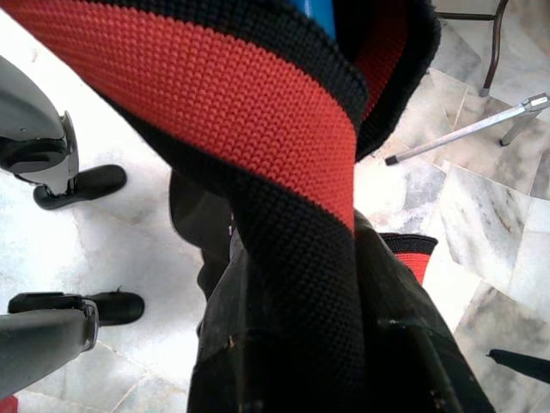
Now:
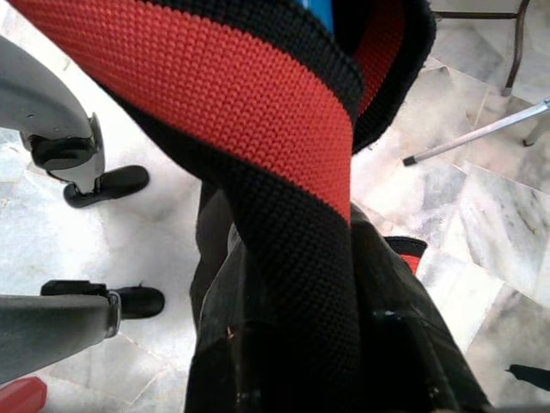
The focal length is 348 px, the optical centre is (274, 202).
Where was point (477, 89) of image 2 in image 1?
[457, 89]
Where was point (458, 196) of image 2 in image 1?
[438, 195]
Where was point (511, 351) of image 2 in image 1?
[488, 345]
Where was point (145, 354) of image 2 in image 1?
[124, 361]
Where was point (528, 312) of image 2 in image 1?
[504, 308]
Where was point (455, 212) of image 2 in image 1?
[435, 211]
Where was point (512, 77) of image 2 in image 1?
[490, 77]
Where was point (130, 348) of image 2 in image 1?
[108, 355]
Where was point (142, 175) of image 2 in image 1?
[119, 175]
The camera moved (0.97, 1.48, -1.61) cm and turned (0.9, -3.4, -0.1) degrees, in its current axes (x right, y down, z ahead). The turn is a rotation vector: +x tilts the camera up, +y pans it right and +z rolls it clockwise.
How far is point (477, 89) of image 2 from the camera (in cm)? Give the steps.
Match in image 1: (457, 89)
Lens distortion: small
Corrected for the turn = (457, 89) rotated by (-0.9, 3.4, 0.1) degrees = (483, 92)
Parallax in x = 483 - 477 = 6 px, too small to triangulate
Depth ≈ 112.2 cm
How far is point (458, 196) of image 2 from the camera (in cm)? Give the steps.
Match in image 1: (438, 195)
Lens distortion: small
Corrected for the turn = (438, 195) rotated by (-0.9, 3.4, 0.1) degrees = (464, 201)
Parallax in x = 464 - 458 = 6 px, too small to triangulate
Depth ≈ 102.1 cm
